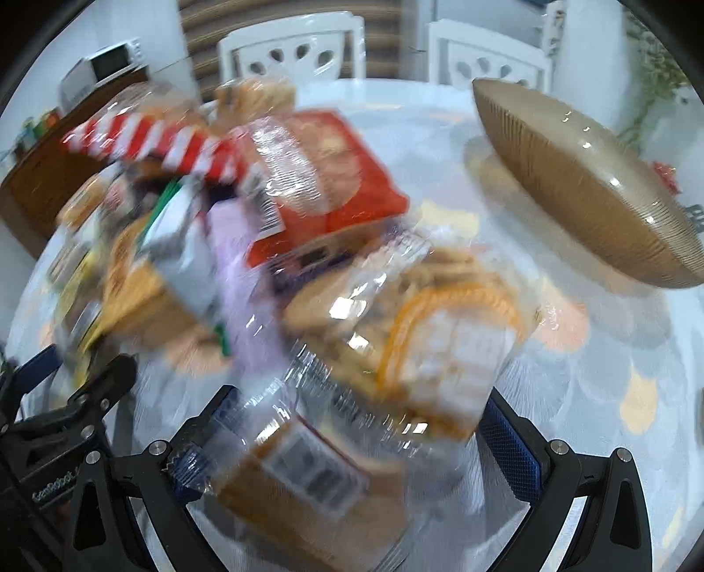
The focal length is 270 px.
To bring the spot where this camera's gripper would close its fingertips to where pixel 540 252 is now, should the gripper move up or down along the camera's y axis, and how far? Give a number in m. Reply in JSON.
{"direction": "up", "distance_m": 0.072}

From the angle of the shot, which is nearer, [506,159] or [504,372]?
[504,372]

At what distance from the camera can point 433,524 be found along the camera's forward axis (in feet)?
0.239

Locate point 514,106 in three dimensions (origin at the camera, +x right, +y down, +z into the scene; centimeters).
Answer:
(14.8, -18.9, 16.3)

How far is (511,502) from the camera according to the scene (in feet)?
0.240

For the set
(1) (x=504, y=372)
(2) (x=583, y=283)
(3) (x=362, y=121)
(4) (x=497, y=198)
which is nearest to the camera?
(1) (x=504, y=372)

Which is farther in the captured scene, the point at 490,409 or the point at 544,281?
the point at 544,281

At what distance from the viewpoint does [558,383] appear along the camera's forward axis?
9.7cm

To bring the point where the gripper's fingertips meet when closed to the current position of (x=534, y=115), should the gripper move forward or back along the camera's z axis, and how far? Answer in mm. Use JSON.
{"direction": "forward", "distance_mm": 41}

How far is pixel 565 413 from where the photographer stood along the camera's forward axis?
0.292 feet

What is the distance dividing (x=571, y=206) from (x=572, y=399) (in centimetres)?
9.4

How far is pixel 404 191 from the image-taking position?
0.158 m

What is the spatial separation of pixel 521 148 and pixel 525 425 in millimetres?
134

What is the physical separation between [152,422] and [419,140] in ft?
0.878

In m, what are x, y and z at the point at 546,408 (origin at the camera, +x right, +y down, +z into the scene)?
(0.085, 0.043, 0.091)

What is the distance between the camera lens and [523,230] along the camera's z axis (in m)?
0.142

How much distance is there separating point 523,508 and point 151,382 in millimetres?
173

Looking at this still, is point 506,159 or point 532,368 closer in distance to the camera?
point 532,368

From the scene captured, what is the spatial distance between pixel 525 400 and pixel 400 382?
6.7cm

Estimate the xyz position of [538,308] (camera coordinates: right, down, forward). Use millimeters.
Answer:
(94, -1, 115)

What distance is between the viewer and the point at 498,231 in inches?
5.52

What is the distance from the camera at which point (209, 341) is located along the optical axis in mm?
110

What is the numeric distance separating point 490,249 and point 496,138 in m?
0.082

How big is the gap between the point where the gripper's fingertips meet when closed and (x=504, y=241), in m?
0.116

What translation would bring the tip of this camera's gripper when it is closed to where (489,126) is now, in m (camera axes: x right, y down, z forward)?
(0.090, -0.161, 0.005)

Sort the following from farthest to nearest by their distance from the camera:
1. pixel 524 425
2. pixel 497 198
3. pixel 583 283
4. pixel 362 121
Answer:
pixel 362 121, pixel 497 198, pixel 583 283, pixel 524 425

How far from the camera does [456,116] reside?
229 millimetres
